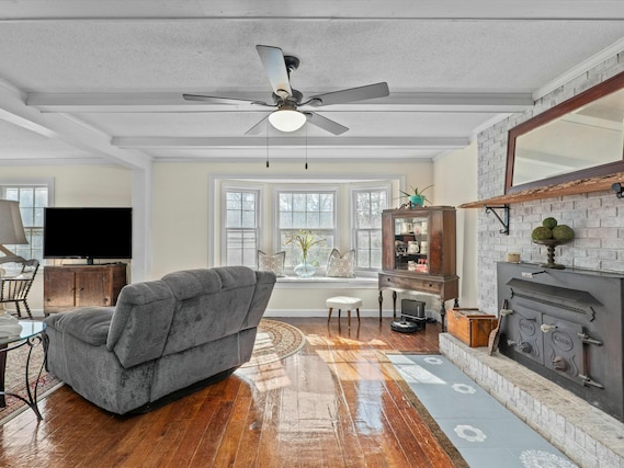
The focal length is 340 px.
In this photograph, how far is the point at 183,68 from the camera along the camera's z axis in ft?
8.06

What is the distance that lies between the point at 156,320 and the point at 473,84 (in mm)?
2971

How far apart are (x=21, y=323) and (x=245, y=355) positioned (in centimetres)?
169

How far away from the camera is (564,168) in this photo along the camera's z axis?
102 inches

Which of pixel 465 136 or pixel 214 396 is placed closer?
pixel 214 396

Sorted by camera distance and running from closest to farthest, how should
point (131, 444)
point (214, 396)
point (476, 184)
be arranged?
1. point (131, 444)
2. point (214, 396)
3. point (476, 184)

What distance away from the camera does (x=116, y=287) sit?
487 cm

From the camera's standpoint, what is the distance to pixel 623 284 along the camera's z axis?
198 cm

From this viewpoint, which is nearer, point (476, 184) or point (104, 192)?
point (476, 184)

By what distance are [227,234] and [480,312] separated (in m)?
3.76

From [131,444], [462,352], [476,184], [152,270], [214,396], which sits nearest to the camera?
[131,444]

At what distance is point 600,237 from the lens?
7.59 feet

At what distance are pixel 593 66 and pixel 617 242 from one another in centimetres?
123

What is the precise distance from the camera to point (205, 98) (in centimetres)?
223

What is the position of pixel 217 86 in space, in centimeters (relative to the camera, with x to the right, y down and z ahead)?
(-77, -121, 276)

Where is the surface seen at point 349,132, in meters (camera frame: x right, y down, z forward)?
(0.44, -1.21, 4.08)

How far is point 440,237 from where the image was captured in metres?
4.19

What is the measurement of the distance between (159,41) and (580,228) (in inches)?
122

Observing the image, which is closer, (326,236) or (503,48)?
(503,48)

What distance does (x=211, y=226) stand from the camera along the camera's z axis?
17.2 feet

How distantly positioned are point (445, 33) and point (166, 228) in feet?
14.8

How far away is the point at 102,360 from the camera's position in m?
2.21

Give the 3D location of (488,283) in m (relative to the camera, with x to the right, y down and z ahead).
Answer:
(1.82, 0.51, 3.59)
